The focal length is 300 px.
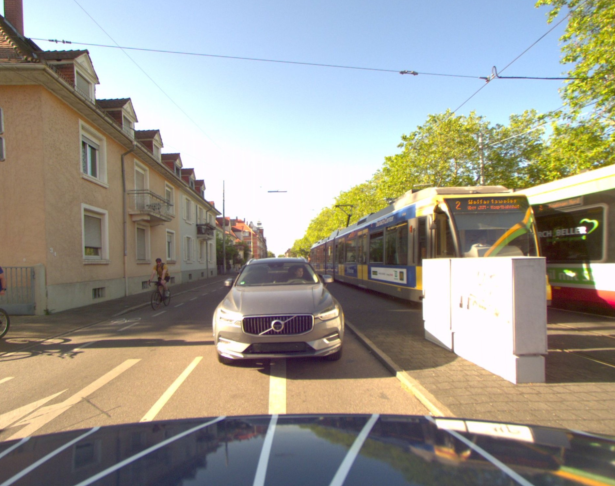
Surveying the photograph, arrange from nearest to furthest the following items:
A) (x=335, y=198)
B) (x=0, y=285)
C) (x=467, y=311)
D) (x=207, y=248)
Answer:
(x=467, y=311), (x=0, y=285), (x=207, y=248), (x=335, y=198)

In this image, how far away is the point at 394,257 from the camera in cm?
1149

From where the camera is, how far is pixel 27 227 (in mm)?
8375

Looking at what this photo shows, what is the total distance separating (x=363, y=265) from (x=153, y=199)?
41.1 feet

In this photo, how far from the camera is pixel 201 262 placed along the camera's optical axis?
87.6ft

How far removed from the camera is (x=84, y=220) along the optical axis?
10690 mm

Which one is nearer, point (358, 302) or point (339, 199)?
point (358, 302)

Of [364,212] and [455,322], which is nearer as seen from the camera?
[455,322]

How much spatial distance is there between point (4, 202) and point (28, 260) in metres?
1.90

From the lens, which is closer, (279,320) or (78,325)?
(279,320)

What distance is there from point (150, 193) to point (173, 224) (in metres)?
6.30

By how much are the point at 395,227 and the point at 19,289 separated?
38.1 ft

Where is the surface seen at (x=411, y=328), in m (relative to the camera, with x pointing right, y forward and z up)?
(2.24, 6.73, -1.91)

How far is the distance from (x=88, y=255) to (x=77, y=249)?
3.98 feet

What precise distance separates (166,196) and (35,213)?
10721 millimetres

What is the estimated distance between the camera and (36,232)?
8392 mm

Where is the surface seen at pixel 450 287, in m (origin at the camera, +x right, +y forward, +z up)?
(2.06, 4.57, -0.67)

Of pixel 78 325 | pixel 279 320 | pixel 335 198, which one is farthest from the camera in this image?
pixel 335 198

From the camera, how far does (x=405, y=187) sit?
2793 centimetres

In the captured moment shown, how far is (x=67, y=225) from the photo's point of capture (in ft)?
31.2

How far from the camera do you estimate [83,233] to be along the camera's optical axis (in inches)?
414

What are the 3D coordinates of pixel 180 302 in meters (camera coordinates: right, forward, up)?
(-5.73, 12.65, -2.67)

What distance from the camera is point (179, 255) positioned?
21.0 m
